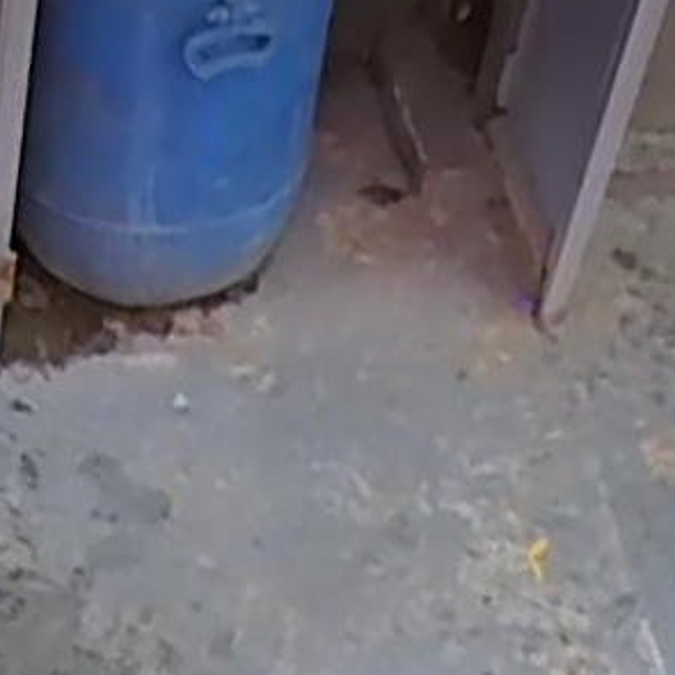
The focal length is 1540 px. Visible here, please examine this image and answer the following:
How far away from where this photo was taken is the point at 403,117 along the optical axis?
198.9 cm

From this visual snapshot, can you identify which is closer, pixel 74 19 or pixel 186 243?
pixel 74 19

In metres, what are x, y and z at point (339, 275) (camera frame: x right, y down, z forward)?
(0.002, -0.075, 1.874)

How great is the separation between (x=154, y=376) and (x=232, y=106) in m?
0.349

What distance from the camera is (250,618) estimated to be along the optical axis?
1.552m

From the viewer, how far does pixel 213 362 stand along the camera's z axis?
69.54 inches

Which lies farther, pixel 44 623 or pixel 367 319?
pixel 367 319

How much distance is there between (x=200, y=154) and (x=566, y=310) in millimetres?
554

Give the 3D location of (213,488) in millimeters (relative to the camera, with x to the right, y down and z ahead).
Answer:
(-133, 162, 1648)

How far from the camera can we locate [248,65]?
1.509m

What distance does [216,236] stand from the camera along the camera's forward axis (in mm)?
1689

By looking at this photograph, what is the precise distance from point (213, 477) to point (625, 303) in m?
0.608

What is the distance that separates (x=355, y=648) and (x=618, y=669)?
269 mm

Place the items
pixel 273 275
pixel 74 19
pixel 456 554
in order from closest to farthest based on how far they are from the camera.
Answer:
pixel 74 19, pixel 456 554, pixel 273 275

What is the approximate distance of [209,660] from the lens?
1524 millimetres

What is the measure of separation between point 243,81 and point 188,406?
0.383 metres

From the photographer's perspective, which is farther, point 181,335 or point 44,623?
point 181,335

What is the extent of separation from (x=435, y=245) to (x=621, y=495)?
0.408 m

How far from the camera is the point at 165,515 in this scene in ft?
5.307

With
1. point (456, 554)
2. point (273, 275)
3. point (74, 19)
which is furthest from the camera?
point (273, 275)

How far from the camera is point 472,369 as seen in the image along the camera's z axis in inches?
71.17

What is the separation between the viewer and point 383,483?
168.7 cm

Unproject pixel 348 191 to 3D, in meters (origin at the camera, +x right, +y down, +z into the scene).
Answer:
(0.015, -0.196, 2.067)
